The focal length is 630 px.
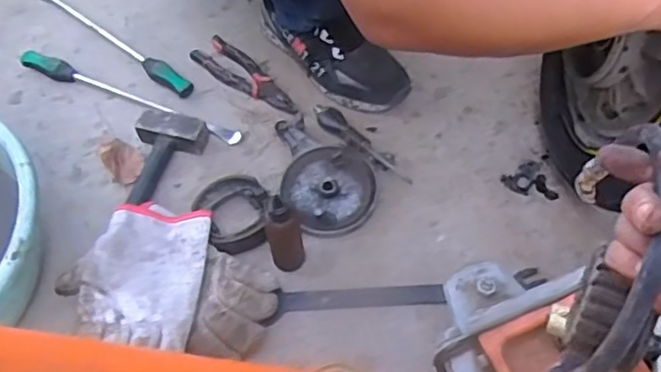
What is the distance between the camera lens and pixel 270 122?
87.5 centimetres

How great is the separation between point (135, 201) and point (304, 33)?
0.315 metres

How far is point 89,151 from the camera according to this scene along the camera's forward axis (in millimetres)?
841

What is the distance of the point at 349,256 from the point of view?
0.762 m

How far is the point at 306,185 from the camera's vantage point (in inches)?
31.52

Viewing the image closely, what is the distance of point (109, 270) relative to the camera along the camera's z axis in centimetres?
70.9

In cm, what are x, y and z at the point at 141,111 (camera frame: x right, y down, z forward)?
(-26.4, -10.3, 87.9)

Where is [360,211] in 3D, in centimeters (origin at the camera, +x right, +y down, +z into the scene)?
(3.8, 3.1, 78.5)

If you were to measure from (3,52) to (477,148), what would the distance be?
2.368ft

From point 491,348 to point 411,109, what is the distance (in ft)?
1.346

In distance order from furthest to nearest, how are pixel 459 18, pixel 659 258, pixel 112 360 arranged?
pixel 459 18 > pixel 659 258 > pixel 112 360

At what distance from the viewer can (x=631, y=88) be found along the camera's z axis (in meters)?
0.649

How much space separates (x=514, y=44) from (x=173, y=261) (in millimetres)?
441

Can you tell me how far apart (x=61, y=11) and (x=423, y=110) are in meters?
0.587

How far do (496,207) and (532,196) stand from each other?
0.159 ft

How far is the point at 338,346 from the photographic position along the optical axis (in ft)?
2.336

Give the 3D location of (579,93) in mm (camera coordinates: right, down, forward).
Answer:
(300, -111, 759)

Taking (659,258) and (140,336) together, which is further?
(140,336)

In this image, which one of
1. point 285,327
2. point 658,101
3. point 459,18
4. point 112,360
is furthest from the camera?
point 285,327

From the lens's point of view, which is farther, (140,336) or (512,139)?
(512,139)

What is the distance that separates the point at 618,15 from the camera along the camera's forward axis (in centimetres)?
54.4

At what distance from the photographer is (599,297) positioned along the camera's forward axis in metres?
0.361

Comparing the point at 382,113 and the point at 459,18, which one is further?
the point at 382,113
